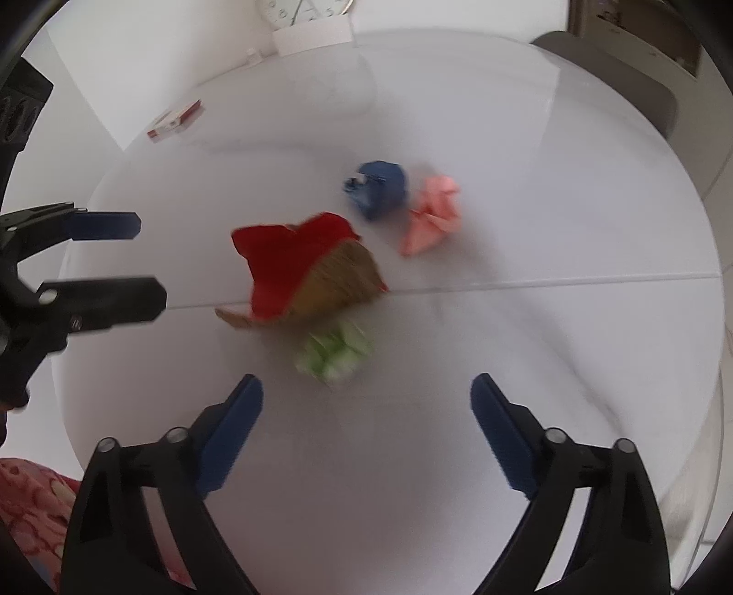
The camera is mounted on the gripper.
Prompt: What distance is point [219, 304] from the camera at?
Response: Estimated at 19.1 centimetres.

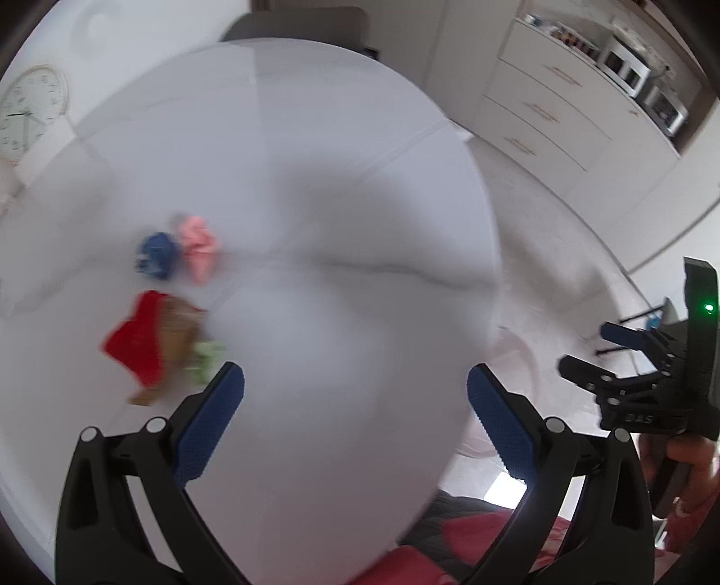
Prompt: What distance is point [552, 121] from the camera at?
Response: Estimated at 105.2 centimetres.

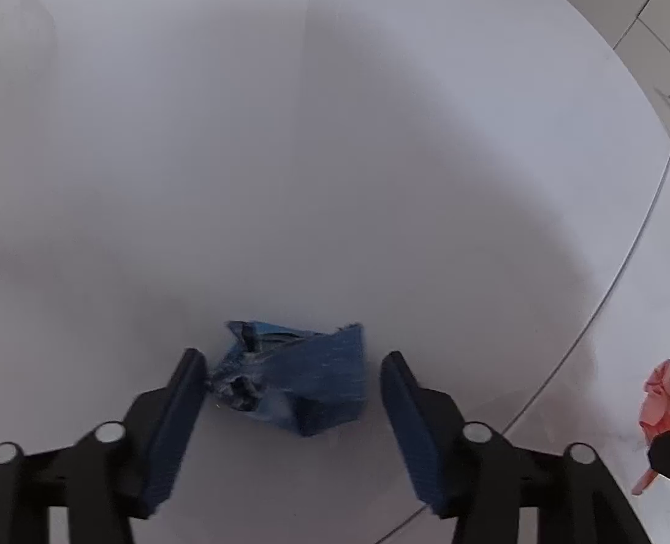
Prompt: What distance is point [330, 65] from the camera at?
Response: Estimated at 17.4 centimetres.

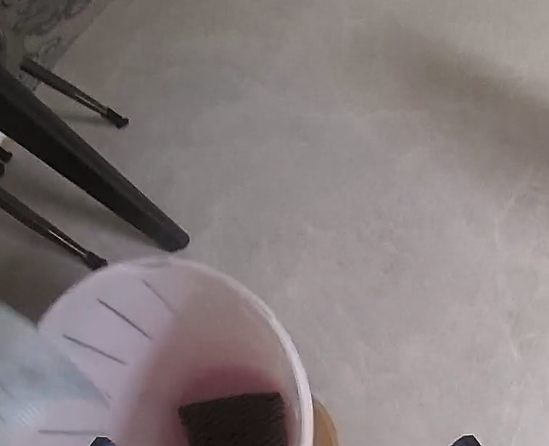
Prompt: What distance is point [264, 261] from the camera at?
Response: Estimated at 89.3 centimetres.

